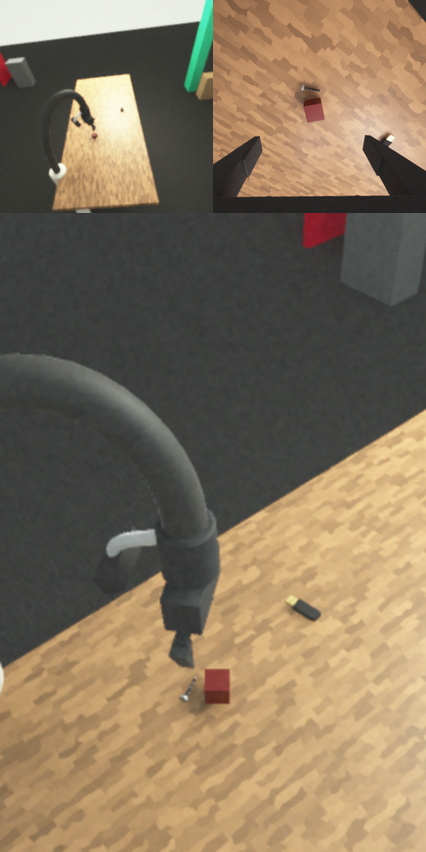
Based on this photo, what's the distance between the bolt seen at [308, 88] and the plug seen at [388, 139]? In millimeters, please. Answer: Approximately 183 mm.
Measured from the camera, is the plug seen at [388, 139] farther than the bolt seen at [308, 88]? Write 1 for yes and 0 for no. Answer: 1
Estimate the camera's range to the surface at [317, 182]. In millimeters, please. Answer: Somewhere near 297 mm.
